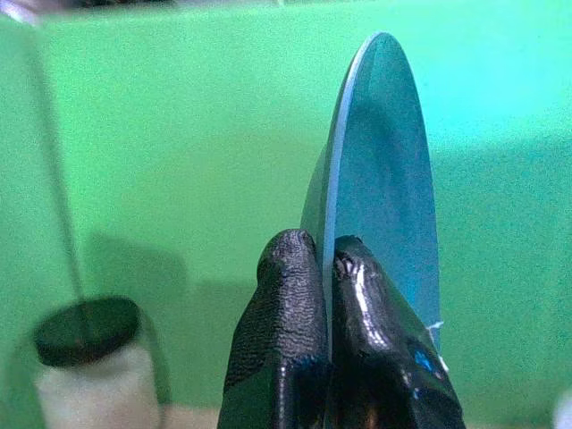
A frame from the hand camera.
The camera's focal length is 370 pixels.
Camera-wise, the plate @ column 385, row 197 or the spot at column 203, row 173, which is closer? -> plate @ column 385, row 197
